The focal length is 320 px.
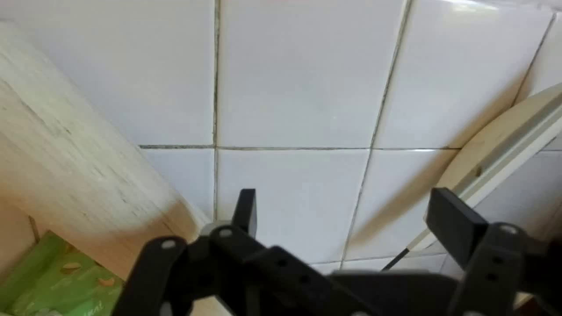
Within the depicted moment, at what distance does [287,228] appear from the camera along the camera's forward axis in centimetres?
25.0

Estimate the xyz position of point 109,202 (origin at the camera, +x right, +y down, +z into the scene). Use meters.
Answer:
(-0.075, 0.019, 0.140)

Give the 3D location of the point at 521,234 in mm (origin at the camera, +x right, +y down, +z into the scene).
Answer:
(84, 26, 114)

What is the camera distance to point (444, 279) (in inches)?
3.71

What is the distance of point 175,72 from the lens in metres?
0.177

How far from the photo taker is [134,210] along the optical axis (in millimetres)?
145

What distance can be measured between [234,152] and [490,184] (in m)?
0.180

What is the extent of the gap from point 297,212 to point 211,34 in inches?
5.45

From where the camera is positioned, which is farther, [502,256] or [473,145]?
[473,145]

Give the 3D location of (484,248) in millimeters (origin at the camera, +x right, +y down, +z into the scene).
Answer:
(61, 27, 97)

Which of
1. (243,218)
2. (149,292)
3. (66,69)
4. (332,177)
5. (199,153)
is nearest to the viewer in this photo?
(149,292)

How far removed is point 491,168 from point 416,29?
11.4 centimetres

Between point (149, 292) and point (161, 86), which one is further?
point (161, 86)

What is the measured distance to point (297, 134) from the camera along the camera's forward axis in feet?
0.696

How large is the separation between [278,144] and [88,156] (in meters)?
0.111

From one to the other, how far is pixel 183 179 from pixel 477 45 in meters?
0.209

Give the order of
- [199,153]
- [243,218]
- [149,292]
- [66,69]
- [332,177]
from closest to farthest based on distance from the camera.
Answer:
[149,292], [243,218], [66,69], [199,153], [332,177]

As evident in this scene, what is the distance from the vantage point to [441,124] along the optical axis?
23.3 cm

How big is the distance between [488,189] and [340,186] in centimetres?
10.3

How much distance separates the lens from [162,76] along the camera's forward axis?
17.7 cm

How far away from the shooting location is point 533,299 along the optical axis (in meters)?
0.323

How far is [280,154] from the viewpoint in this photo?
0.711 ft

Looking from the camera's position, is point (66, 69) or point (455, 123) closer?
point (66, 69)
